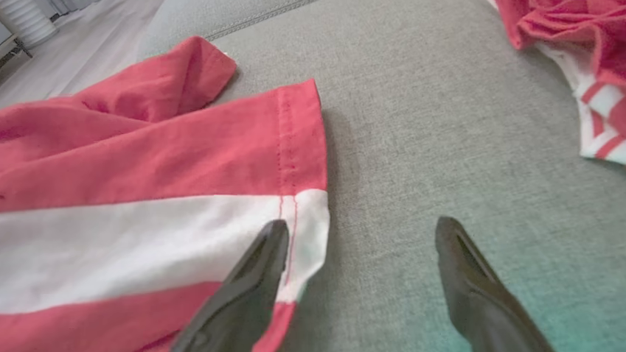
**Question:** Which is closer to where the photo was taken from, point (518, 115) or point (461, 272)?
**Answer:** point (461, 272)

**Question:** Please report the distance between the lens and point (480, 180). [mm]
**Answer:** 127

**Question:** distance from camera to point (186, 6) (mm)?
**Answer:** 567

